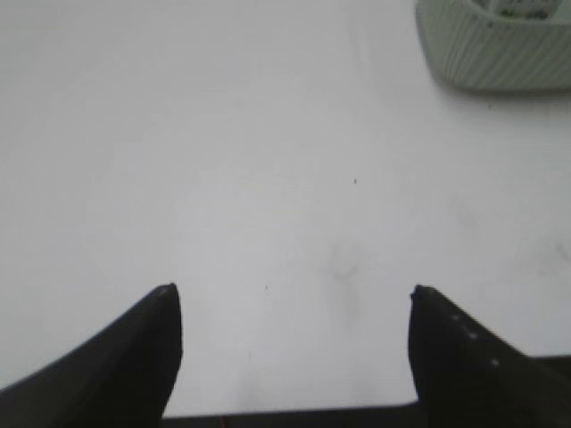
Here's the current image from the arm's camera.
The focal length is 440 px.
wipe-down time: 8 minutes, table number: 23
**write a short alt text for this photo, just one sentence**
a gripper's two dark fingers over a mostly bare white surface, with a ribbed greenish-grey container in the top right corner.

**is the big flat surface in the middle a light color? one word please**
yes

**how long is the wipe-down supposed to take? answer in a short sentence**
the wipe-down takes 8 minutes.

**How much distance lies between the basket located at column 499, row 54 and point column 529, row 291, point to point?**
Roughly 7 inches in a straight line.

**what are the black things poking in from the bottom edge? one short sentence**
they're the two fingers of the gripper.

